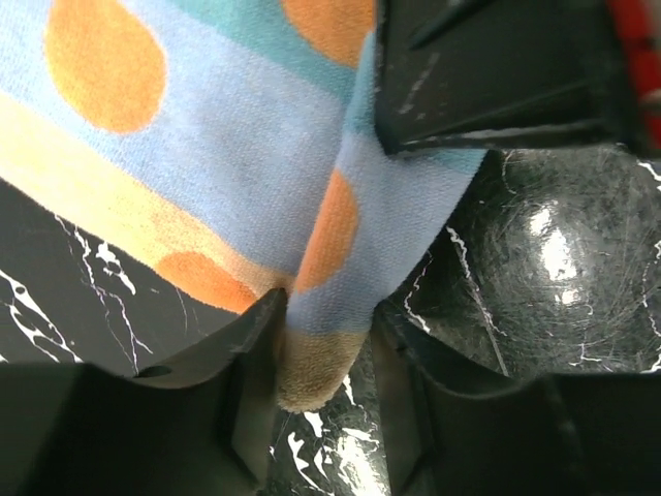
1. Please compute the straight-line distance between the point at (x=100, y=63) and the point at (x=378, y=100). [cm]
9.7 cm
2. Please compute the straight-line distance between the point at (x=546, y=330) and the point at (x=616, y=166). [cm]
5.7 cm
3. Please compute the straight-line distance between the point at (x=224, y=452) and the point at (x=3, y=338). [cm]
22.9 cm
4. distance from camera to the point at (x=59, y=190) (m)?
0.149 m
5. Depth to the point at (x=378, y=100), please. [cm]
10.5 cm
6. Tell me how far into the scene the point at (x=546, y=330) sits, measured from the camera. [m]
0.138 m
